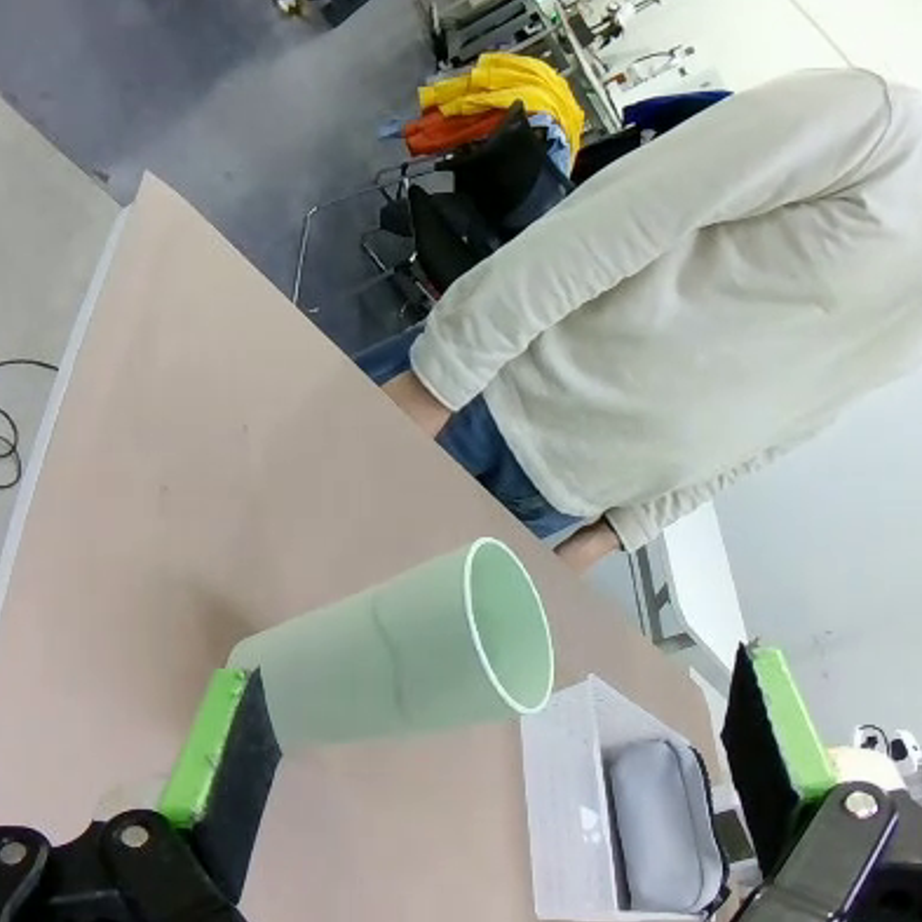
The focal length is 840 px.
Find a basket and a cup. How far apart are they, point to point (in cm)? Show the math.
Basket: at (587, 805), depth ≈ 64.8 cm
Cup: at (400, 655), depth ≈ 38.1 cm
Gap in the image plane ≈ 24.0 cm
Depth gap = 64.8 − 38.1 = 26.7 cm
Straight-line distance = √(gap in the image plane² + depth gap²) = √(24.0² + 26.7²) = 35.9 cm
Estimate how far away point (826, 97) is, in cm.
66.9
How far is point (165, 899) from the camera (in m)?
0.081
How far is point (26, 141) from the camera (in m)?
1.603
